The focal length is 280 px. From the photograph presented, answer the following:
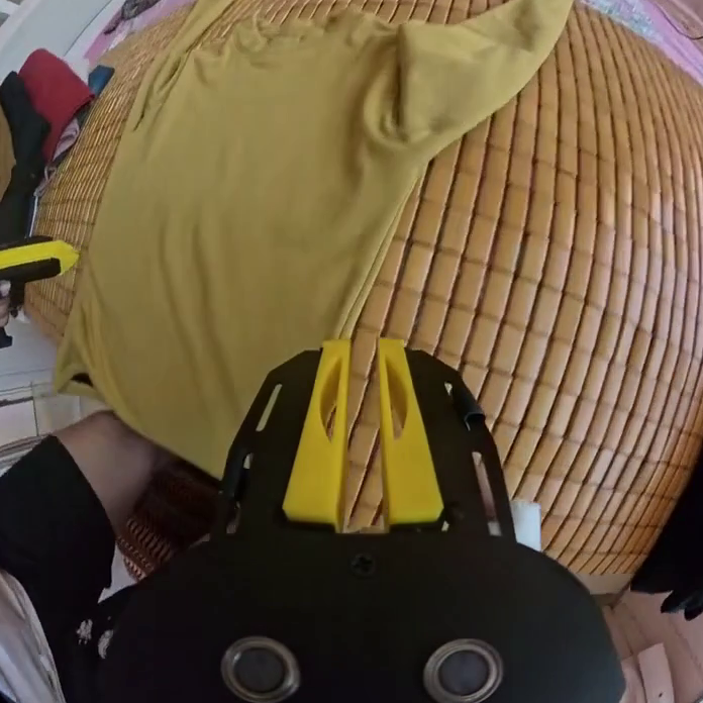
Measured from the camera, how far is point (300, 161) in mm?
225

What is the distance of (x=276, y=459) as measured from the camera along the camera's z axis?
0.071 m

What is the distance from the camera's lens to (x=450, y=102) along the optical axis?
0.181 meters

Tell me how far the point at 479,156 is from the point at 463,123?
1.35 inches

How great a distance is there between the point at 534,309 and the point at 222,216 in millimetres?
303

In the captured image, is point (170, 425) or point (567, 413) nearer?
point (567, 413)

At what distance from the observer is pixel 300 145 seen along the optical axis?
0.223 metres

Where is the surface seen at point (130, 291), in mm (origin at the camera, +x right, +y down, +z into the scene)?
(-279, -72, 287)

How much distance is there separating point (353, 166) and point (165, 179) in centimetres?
24.3

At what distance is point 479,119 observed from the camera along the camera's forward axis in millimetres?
188

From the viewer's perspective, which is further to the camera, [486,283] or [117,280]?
[117,280]

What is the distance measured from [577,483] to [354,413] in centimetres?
22.9

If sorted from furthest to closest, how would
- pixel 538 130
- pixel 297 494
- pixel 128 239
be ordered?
pixel 128 239, pixel 538 130, pixel 297 494

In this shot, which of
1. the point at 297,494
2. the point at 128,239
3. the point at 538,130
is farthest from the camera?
the point at 128,239

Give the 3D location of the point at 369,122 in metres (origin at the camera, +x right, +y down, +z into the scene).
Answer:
(0.014, -0.206, 0.203)

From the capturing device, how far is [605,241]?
17.6cm

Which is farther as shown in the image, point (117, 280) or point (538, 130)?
point (117, 280)

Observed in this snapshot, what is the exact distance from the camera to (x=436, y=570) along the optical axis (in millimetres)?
43

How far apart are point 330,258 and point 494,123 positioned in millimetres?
205

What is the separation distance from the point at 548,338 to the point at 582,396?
6.3 cm

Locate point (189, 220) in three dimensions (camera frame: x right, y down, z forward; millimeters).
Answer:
(-179, -140, 259)

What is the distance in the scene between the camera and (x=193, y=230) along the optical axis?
0.259m

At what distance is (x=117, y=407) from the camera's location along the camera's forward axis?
0.311m
